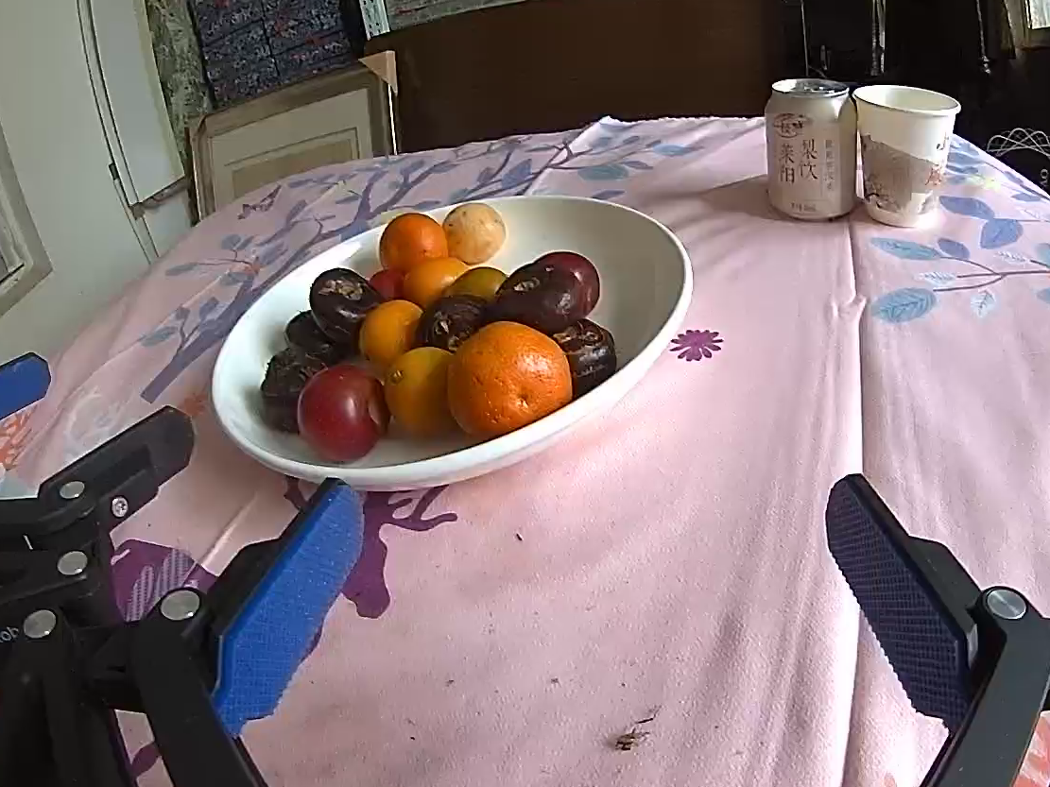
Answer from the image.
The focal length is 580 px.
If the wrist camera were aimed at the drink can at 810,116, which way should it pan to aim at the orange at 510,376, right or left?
Left.
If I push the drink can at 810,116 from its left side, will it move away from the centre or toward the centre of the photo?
Away from the centre.
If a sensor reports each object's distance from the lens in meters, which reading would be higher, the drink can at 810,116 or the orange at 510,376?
The drink can.
